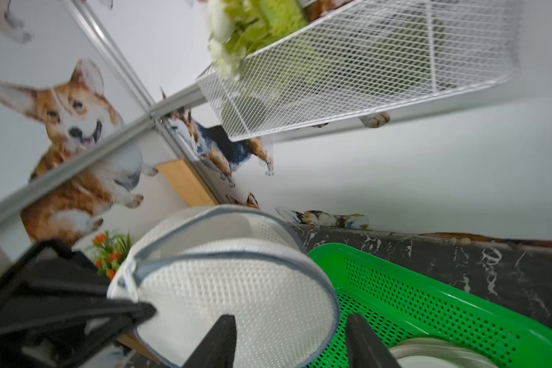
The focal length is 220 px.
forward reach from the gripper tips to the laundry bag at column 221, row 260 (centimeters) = 4.6
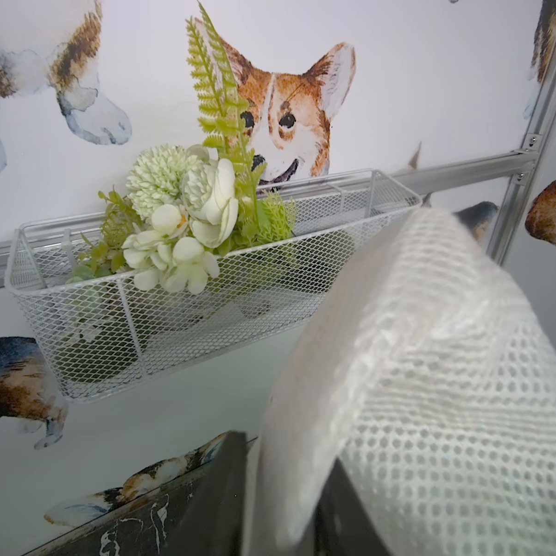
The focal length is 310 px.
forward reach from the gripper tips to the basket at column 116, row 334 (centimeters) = 13.1
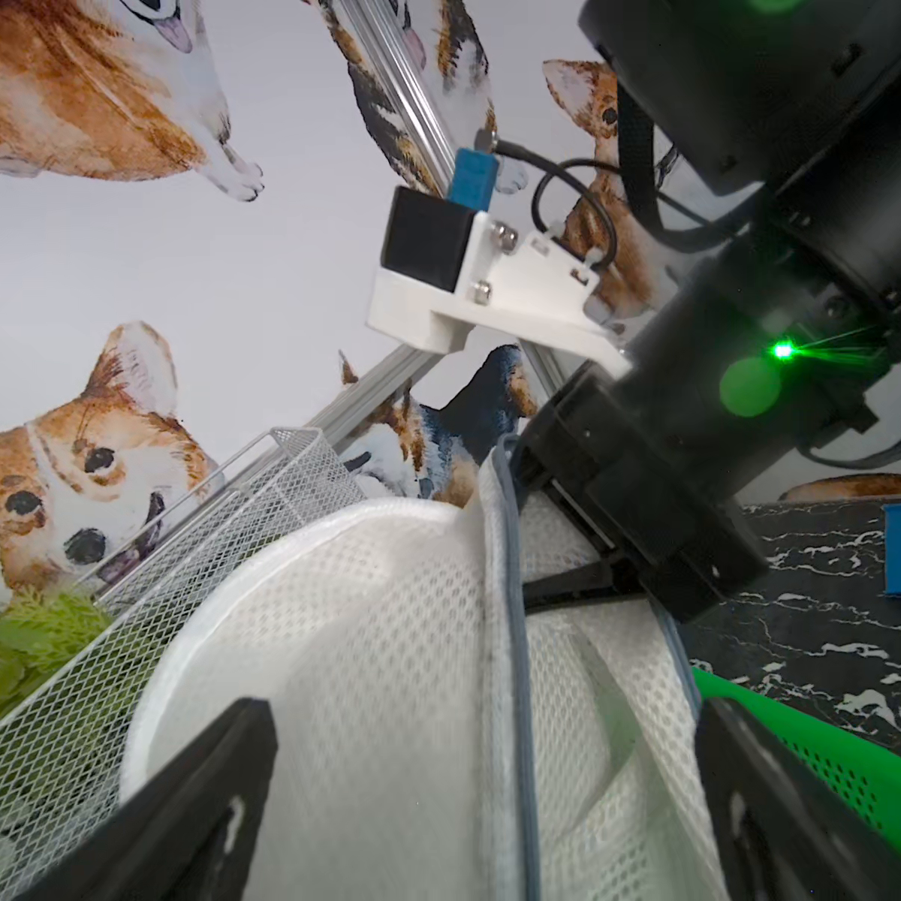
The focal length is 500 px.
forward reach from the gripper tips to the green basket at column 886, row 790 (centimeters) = 13.6
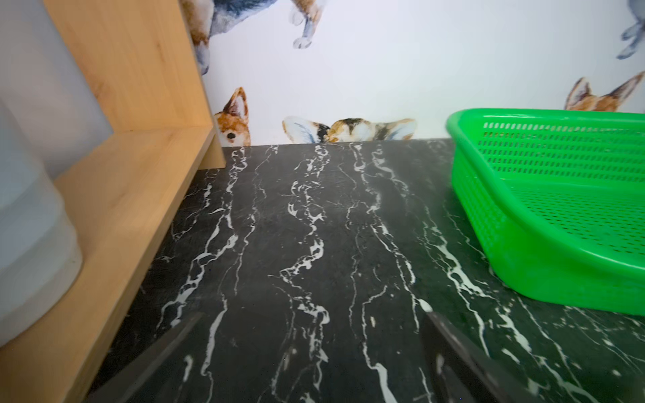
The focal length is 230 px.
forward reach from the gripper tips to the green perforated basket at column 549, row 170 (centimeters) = 25.6
